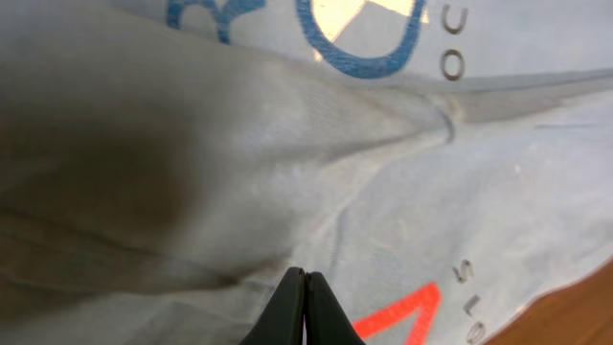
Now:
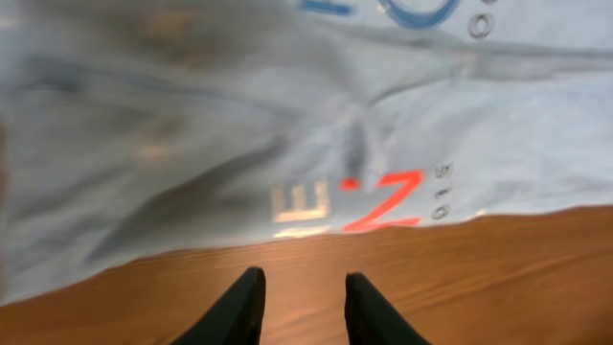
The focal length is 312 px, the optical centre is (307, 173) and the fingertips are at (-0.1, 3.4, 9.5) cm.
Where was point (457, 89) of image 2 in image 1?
[452, 149]
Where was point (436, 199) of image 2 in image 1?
[468, 316]
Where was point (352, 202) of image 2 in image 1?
out of view
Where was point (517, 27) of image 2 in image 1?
[490, 58]
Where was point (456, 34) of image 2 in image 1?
[430, 78]
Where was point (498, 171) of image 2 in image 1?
[519, 246]
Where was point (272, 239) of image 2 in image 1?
out of view
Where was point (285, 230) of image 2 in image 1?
out of view
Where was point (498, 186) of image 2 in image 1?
[528, 264]
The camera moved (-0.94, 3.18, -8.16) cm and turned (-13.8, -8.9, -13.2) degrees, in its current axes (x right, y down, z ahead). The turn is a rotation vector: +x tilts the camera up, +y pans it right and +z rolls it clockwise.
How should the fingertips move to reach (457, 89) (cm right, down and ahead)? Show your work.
In image 1: (452, 149)
Lens distortion: small
With the camera's turn undone = (452, 149) rotated by (13.8, 8.9, 13.2) degrees = (534, 110)
Parallax in x = 534 - 457 = 77 px
Pixels from centre = 534 - 307 = 227 px
Depth = (focal length · move right - pixels from centre · move ahead) / parallax = (312 · (-0.94) - 227 · (-8.16)) / 77 = (-293.28 - (-1852.32)) / 77 = 1559.04 / 77 = 20.2 cm
Right of the camera = (x - centre x) · depth / focal length = (457 - 307) · 20.2 / 312 = 9.7 cm
Down from the camera = (y - centre y) · depth / focal length = (89 - 173) · 20.2 / 312 = -5.4 cm
Offset = (right, down, depth) - fingertips = (9.7, -5.4, 20.2) - (-0.1, 3.4, 9.5) = (9.8, -8.8, 10.7) cm
Between the fingers? no
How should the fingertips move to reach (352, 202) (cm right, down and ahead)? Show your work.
In image 1: out of view, so can't triangulate
Depth by eye ≈ 21.7 cm
Right of the camera = (x - centre x) · depth / focal length = (352 - 307) · 21.7 / 312 = 3.1 cm
Down from the camera = (y - centre y) · depth / focal length = (202 - 173) · 21.7 / 312 = 2.0 cm
Offset = (right, down, depth) - fingertips = (3.1, 2.0, 21.7) - (-0.1, 3.4, 9.5) = (3.2, -1.4, 12.2) cm
Between the fingers? no
